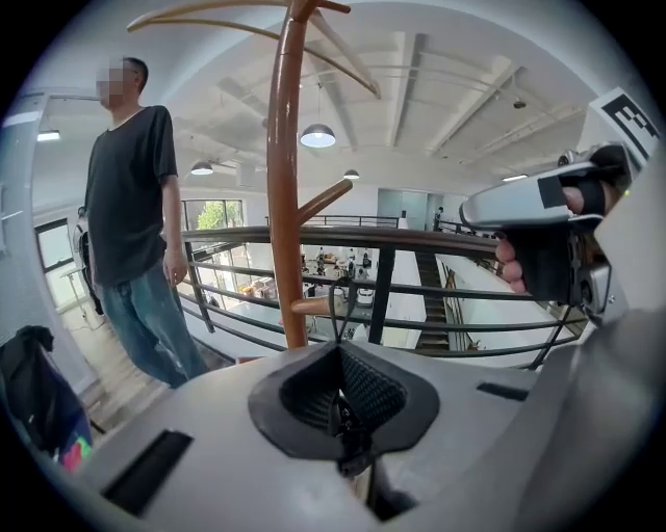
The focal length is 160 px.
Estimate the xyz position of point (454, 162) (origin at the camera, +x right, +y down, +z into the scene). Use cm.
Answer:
(386.8, -333.7, 383.5)

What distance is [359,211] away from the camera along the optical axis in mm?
5396

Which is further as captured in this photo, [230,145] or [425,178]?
[425,178]

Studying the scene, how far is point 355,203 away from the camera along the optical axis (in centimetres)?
533.6

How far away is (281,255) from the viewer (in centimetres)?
16.1

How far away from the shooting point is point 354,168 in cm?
473.3

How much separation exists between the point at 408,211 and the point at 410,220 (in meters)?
0.35

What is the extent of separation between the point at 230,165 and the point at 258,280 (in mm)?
3963

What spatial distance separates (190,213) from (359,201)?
214.18 inches

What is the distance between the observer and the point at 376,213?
5.30 m

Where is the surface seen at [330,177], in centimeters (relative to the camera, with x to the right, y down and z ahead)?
(-14.4, -303.2, 498.8)

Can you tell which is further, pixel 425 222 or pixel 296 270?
pixel 425 222

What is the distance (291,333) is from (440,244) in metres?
0.57

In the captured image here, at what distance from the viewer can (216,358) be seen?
41.29 inches

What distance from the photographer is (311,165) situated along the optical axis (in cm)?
481.5

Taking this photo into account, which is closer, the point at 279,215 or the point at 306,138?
the point at 279,215

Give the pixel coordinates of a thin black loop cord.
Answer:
(332, 313)

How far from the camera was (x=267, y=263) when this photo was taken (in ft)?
18.82
